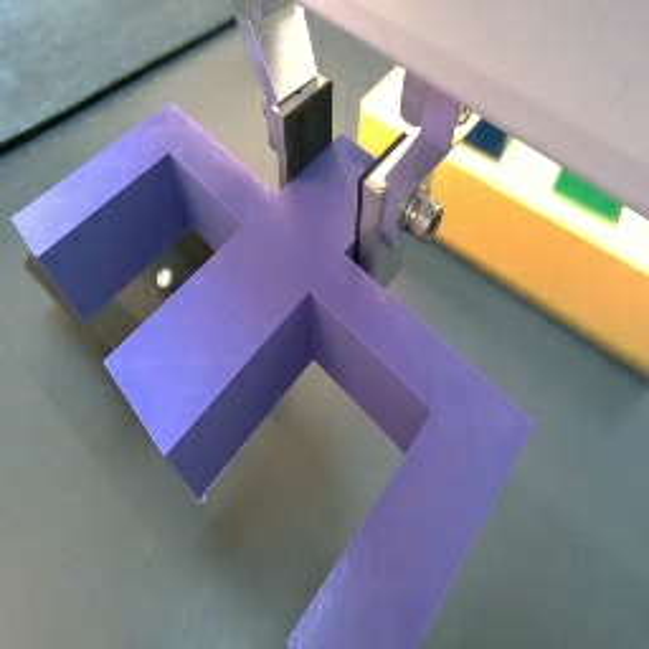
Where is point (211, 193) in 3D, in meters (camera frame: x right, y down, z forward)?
(-0.039, -0.036, 0.146)

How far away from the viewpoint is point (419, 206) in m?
0.122

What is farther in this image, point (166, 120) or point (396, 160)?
point (166, 120)

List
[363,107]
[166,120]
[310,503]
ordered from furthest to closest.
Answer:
[363,107], [310,503], [166,120]

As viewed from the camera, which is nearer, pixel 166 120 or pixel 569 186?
pixel 166 120

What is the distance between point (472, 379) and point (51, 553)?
19.6cm

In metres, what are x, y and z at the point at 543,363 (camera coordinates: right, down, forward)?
(0.144, 0.019, 0.250)

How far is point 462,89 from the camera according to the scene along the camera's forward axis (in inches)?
2.73

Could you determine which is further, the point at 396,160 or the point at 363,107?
the point at 363,107

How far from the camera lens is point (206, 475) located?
12.6 cm

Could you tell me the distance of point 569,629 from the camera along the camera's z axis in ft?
0.587

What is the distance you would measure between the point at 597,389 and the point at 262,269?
22.6 centimetres

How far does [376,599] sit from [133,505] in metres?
0.153

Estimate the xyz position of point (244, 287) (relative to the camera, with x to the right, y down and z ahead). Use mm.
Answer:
(-23, -9, 126)

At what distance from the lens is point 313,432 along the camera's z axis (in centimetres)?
22.0

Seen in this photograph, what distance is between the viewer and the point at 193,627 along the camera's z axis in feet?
0.566

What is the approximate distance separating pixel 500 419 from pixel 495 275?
19.7 centimetres

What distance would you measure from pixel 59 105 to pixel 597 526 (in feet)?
1.478

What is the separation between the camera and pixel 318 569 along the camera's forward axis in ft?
0.611

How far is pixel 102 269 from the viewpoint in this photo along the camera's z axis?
161 mm

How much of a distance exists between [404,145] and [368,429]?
0.133m

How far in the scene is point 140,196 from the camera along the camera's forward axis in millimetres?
159

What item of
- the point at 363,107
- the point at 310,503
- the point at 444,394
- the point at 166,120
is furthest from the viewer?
the point at 363,107
